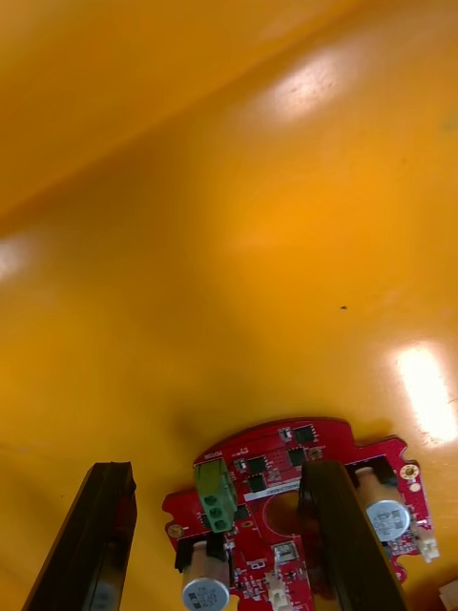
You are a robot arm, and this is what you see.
closer: the point at (260, 314) or the point at (290, 24)	point at (290, 24)
closer: the point at (123, 326) or the point at (268, 575)	point at (123, 326)
closer: the point at (407, 342) or the point at (311, 88)	point at (311, 88)
the point at (290, 24) → the point at (260, 314) length (mm)	69
the point at (114, 428) camera range (mm)	122
the point at (311, 88) to the point at (268, 575) straight line (mm)	160
